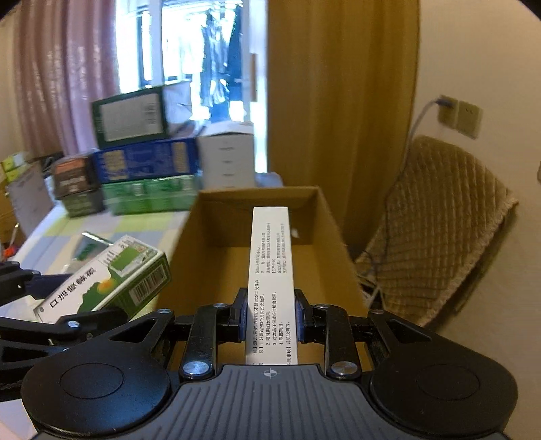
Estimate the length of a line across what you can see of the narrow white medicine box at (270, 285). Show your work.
Physical size ≈ 2.3 cm
Edge pixels: (248, 285), (293, 285)
Size in pixels = 293 − 248 = 45 px
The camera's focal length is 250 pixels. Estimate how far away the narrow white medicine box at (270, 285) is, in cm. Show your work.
Distance from the camera = focal length × physical size ÷ size in pixels = 250 × 2.3 ÷ 45 = 12.8 cm
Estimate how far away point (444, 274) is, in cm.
52.5
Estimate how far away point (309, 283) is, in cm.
41.7
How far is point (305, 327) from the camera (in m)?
0.097
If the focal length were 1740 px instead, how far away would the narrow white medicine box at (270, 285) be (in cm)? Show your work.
Distance from the camera = focal length × physical size ÷ size in pixels = 1740 × 2.3 ÷ 45 = 88.9 cm
